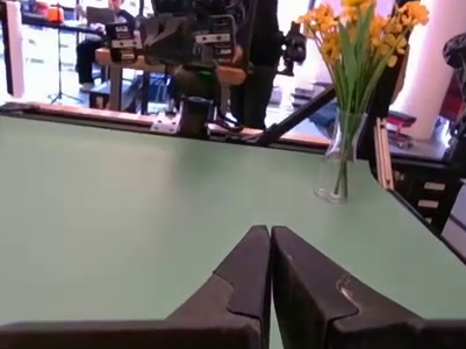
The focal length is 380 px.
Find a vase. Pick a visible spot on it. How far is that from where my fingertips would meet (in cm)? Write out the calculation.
Where the fingertips would meet: pixel (270, 245), depth: about 11.0 cm
Vase: pixel (332, 189), depth: about 60.7 cm
Forward = object depth - fingertip depth = 60.7 - 11.0 = 49.7 cm
Right of the fingertips: about 14.8 cm
Down from the fingertips: about -0.3 cm
Straight-line distance = sqrt(forward^2 + right^2 + down^2) = sqrt(49.7^2 + 14.8^2 + (-0.3)^2) = 51.9 cm
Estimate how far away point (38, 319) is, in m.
0.302
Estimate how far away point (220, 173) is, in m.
0.630
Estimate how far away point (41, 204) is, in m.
0.461
